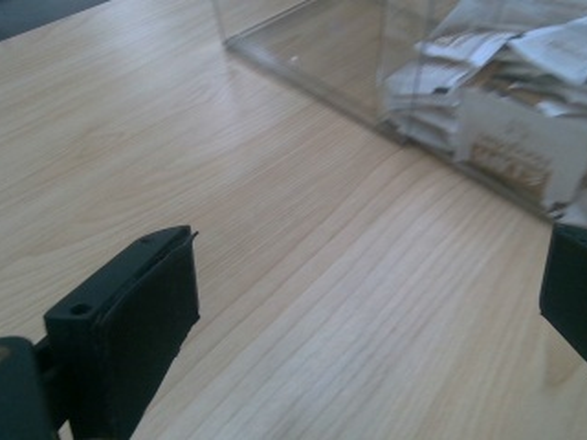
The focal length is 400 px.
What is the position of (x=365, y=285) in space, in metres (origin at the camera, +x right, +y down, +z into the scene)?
(0.036, 0.032, 0.195)

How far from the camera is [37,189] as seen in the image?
248 millimetres

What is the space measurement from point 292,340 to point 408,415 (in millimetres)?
58

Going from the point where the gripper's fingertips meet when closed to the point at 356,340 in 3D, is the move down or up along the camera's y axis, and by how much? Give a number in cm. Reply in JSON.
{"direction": "down", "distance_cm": 4.8}

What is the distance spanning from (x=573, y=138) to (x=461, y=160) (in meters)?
0.06

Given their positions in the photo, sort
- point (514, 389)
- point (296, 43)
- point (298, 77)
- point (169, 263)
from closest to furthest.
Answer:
point (169, 263), point (514, 389), point (298, 77), point (296, 43)

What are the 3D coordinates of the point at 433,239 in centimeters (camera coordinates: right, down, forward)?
(7.6, 1.0, 20.9)

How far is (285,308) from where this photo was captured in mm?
190

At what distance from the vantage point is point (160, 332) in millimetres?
79

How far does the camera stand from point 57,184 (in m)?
0.25

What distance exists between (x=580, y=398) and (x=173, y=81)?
12.48 inches

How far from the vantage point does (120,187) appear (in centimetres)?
24.5

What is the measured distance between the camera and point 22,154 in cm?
26.7

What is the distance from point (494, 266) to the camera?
0.643 feet

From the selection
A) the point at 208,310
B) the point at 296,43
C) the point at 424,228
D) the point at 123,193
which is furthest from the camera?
the point at 296,43

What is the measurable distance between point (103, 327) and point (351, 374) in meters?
0.13

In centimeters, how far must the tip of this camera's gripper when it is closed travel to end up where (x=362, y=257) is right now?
9.6

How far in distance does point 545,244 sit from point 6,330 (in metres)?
0.27

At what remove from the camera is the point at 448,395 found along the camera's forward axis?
0.531ft

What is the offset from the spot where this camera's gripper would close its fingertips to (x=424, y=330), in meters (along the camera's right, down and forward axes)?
(0.042, 0.045, 0.068)

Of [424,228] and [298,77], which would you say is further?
[298,77]

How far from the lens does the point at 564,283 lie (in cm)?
8.4

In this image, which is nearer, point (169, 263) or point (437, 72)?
point (169, 263)

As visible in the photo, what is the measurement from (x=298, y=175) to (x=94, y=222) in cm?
11.8

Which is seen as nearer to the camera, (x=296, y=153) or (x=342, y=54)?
(x=296, y=153)

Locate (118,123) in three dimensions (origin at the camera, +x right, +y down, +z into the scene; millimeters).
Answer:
(-120, -66, 282)

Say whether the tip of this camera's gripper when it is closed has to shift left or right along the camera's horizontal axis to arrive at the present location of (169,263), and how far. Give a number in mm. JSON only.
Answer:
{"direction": "left", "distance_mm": 44}
